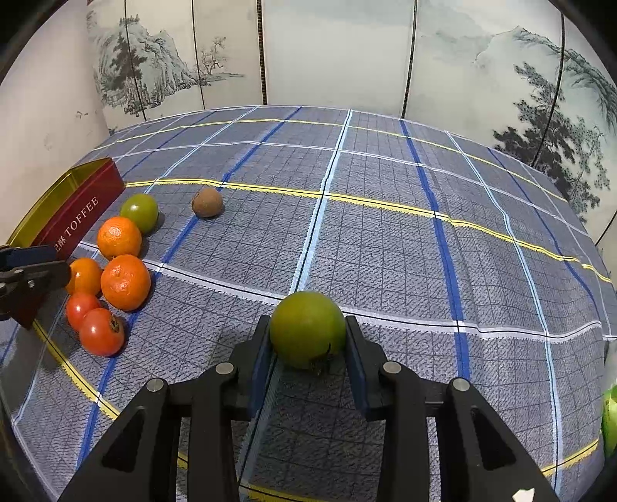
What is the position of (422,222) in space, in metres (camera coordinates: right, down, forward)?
(0.100, -0.034, 0.185)

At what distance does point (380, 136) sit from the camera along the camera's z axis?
317mm

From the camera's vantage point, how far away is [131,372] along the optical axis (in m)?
0.105

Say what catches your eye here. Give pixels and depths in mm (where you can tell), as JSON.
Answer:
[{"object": "tabletop", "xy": [386, 251], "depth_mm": 165}, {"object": "folding screen", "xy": [347, 50]}]

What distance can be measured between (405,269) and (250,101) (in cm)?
93.5

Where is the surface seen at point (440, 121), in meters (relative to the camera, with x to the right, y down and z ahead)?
(0.441, -0.461, 0.590)

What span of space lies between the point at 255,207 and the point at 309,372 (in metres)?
0.142

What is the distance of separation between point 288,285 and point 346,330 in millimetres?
56

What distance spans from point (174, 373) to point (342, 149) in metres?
0.291

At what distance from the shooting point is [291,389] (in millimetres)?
107

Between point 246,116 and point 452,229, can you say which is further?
point 246,116

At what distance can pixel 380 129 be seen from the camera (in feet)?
1.117

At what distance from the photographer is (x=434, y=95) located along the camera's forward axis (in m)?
0.538

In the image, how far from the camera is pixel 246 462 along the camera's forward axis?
8.1 centimetres

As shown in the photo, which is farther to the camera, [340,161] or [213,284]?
[340,161]

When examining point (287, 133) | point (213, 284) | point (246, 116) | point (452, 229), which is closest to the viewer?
point (213, 284)

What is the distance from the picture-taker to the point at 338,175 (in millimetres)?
232

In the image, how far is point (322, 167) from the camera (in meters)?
0.242
